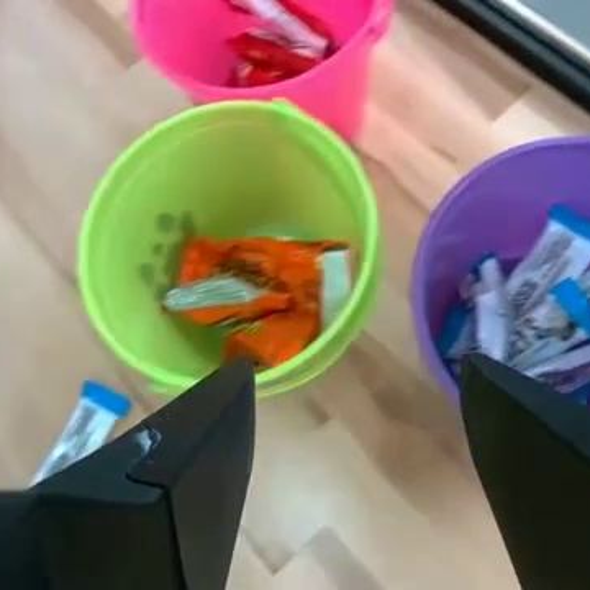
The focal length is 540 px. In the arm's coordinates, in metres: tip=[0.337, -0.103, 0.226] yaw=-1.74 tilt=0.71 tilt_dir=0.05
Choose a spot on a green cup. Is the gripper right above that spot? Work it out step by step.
Green cup: pixel (238, 171)
Going straight down, the gripper lands at: (408, 443)
Offset right in the image ~ -0.090 m
Offset up in the image ~ 0.153 m
Image right, in the arm's axes = (cos(yaw), sin(yaw)) = (cos(-1.74), sin(-1.74)) = (-0.168, -0.986)
Image up, in the arm's axes = (-sin(yaw), cos(yaw)) = (0.986, -0.168)
Move = offset right * image right + offset up * image up = -0.090 * (-0.168, -0.986) + 0.153 * (0.986, -0.168) = (0.166, 0.063) m
New position = tip + move = (0.337, -0.103) + (0.166, 0.063) = (0.503, -0.040) m
Length of the move = sqrt(0.166**2 + 0.063**2) = 0.178 m
Lined up (within 0.02 m)? 0.178 >= 0.02, so no
